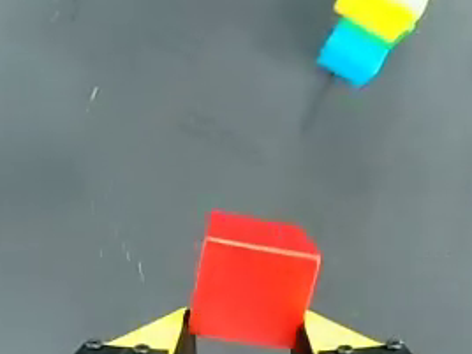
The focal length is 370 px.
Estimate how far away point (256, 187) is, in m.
0.20
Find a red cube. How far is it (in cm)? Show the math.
Location: (258, 266)
Opposite edges: (198, 270), (311, 292)
Apparent size = √((311 − 198)² + (292 − 270)²) = 115 px
True size ≈ 3.0 cm
Depth = focal length × true size / apparent size = 370 × 3.0 / 115 = 9.7 cm
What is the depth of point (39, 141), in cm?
20.0
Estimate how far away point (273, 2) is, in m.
0.20
